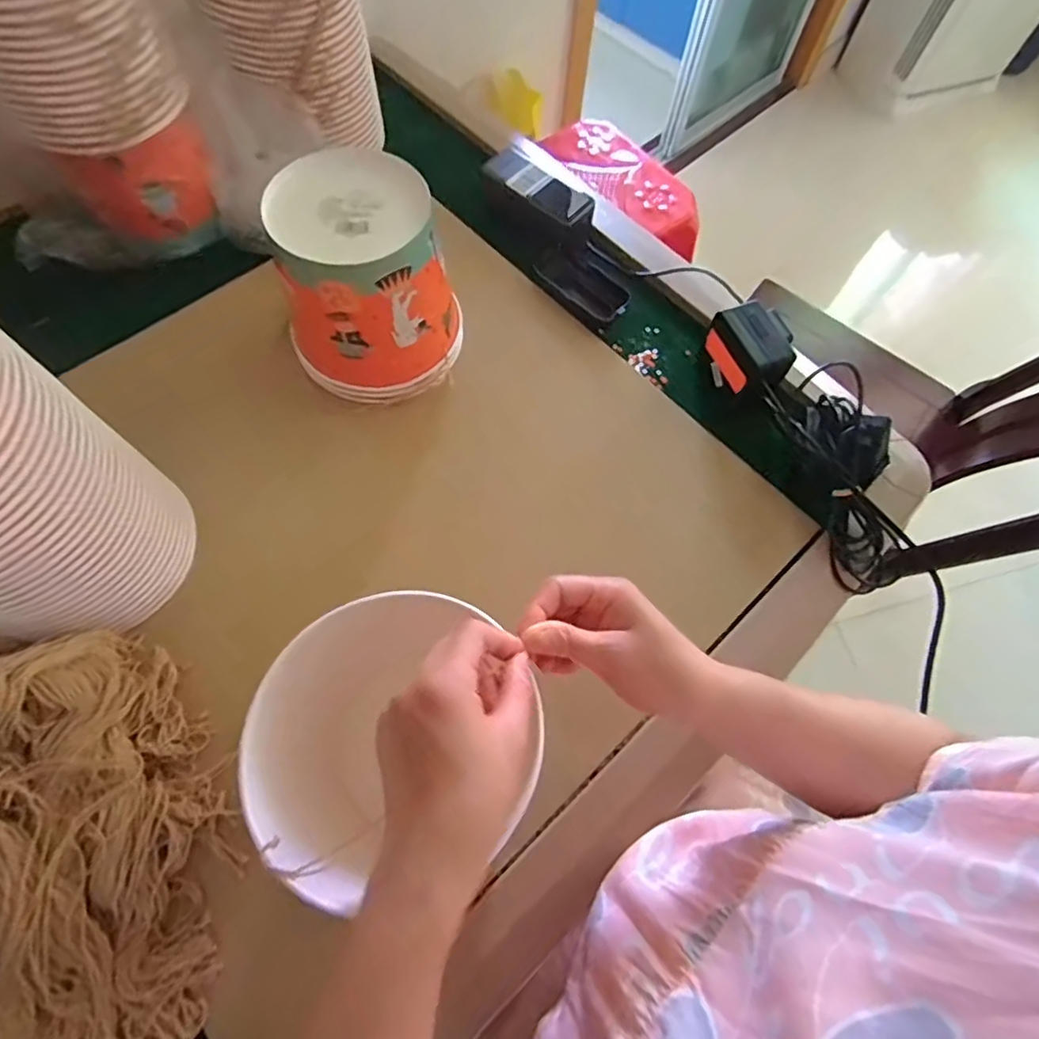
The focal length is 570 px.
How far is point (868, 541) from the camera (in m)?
0.48
